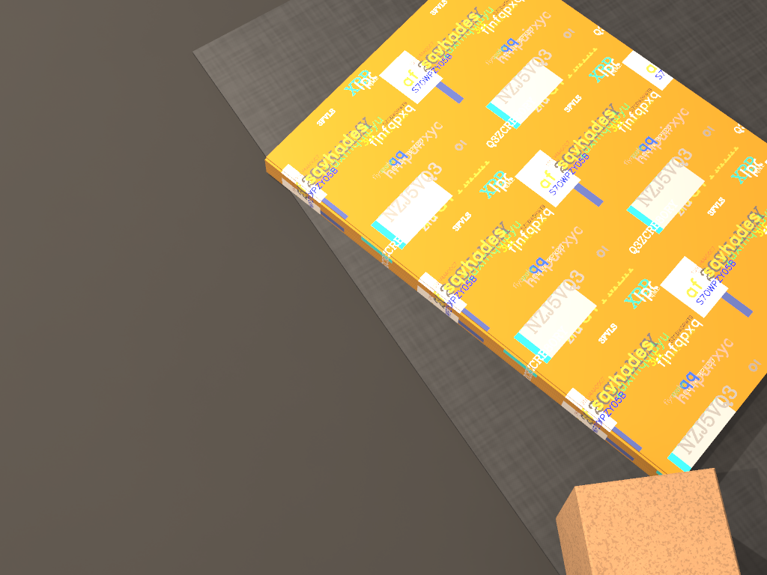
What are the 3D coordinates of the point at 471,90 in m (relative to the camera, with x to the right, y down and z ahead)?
(0.042, -0.094, 0.616)

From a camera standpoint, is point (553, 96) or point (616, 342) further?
point (553, 96)

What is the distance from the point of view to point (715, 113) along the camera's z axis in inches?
24.14

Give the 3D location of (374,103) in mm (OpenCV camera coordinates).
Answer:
(-4, -87, 612)

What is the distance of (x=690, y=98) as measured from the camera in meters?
0.616

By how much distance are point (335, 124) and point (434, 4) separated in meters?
0.083

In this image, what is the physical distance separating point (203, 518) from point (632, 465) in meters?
0.184

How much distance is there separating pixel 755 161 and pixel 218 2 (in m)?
0.273

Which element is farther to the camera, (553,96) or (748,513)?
(553,96)

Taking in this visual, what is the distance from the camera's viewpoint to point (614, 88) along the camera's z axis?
2.027 feet

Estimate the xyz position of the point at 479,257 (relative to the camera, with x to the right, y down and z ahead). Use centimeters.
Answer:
(4.3, -1.4, 58.2)

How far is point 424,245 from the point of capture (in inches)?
22.97

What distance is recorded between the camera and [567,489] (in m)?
0.554

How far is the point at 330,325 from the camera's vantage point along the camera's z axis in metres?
0.583

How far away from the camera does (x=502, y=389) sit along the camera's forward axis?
57.1cm

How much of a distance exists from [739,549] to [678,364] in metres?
0.081

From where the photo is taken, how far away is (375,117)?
610 mm

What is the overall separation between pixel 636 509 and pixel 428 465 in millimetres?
100

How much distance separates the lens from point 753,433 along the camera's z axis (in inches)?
22.24

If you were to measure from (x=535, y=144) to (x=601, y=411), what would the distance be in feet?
0.432

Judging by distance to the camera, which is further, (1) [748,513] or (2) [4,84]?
(2) [4,84]
